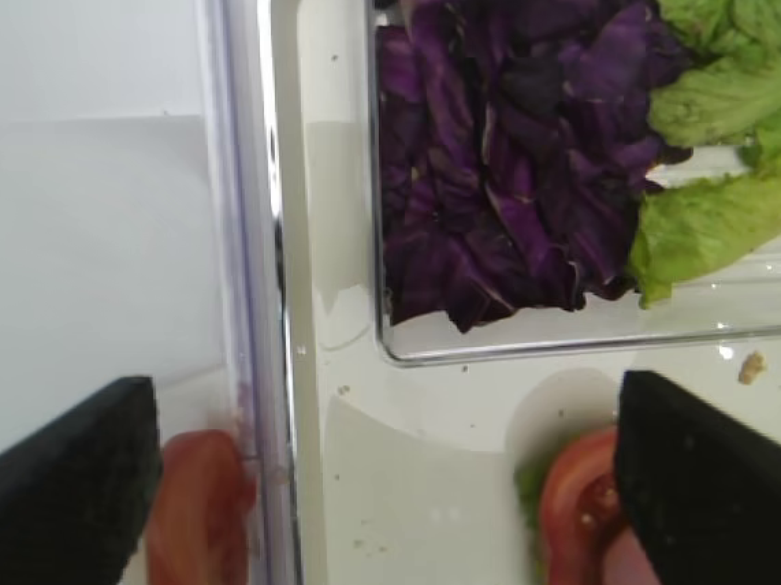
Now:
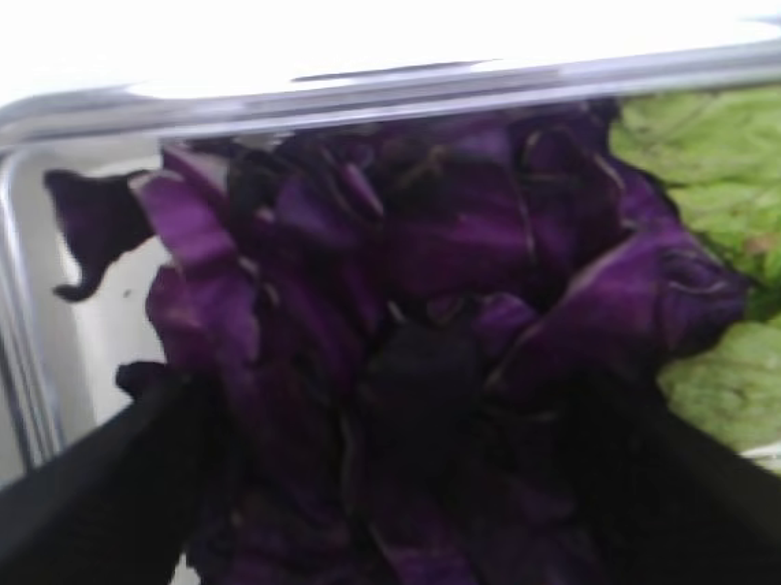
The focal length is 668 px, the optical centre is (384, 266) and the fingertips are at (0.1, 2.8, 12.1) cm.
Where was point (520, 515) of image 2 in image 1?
[572, 178]
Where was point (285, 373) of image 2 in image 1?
[458, 79]
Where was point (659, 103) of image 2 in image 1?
out of view
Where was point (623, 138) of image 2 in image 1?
out of view
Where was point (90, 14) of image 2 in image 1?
out of view
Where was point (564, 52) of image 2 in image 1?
out of view
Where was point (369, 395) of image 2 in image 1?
[506, 88]
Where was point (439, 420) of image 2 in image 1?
[536, 111]
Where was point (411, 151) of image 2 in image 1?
out of view
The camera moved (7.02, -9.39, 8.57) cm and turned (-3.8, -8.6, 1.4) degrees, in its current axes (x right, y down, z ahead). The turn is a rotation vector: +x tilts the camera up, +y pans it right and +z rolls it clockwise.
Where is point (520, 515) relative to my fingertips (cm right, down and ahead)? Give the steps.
Match in image 1: (572, 178)
Lens distortion: small
With the camera's turn undone = (572, 178) rotated by (3.8, 8.6, -1.4) degrees = (686, 120)
Disparity in y = 120 − 515 = -395 px
Pixels from centre = 120 − 266 = -146 px
Depth = (focal length × move down − pixels from centre × move ahead) ÷ disparity = (668 × (-9.39) − (-146) × 8.57) ÷ (-395) = (-6272.52 − (-1251.22)) ÷ (-395) = -5021.3 ÷ (-395) = 12.7 cm
Right of the camera = (x − centre x) × depth ÷ focal length = (520 − 384) × 12.7 ÷ 668 = 2.6 cm
Down from the camera = (y − centre y) × depth ÷ focal length = (515 − 266) × 12.7 ÷ 668 = 4.7 cm
Offset = (right, down, depth) − fingertips = (2.6, 4.7, 12.7) − (0.1, 2.8, 12.1) = (2.5, 1.9, 0.6) cm
If I closed now, would that point be between the fingertips? no
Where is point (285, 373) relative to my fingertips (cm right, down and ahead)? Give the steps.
Match in image 1: (458, 79)
Lens distortion: small
With the camera's turn undone = (458, 79) rotated by (3.8, 8.6, -1.4) degrees = (559, 21)
Disparity in y = 21 − 373 = -352 px
Pixels from centre = 21 − 266 = -245 px
Depth = (focal length × move down − pixels from centre × move ahead) ÷ disparity = (668 × (-9.39) − (-245) × 8.57) ÷ (-352) = (-6272.52 − (-2099.65)) ÷ (-352) = -4172.87 ÷ (-352) = 11.9 cm
Right of the camera = (x − centre x) × depth ÷ focal length = (285 − 384) × 11.9 ÷ 668 = -1.8 cm
Down from the camera = (y − centre y) × depth ÷ focal length = (373 − 266) × 11.9 ÷ 668 = 1.9 cm
Offset = (right, down, depth) − fingertips = (-1.8, 1.9, 11.9) − (0.1, 2.8, 12.1) = (-1.9, -0.9, -0.2) cm
If I closed now, would that point be between the fingertips? yes
